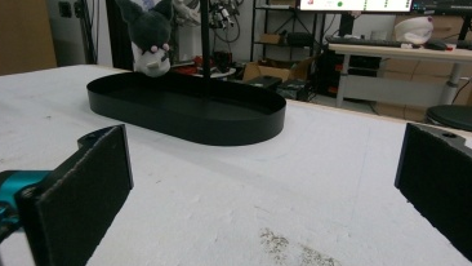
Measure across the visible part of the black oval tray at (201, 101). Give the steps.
Real size ≈ 25.7 cm
Edges: (88, 91), (283, 123)
Apparent size = √((283 − 88)² + (123 − 91)²) = 198 px
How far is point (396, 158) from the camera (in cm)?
28.9
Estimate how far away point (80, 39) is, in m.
2.063
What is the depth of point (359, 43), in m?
1.385
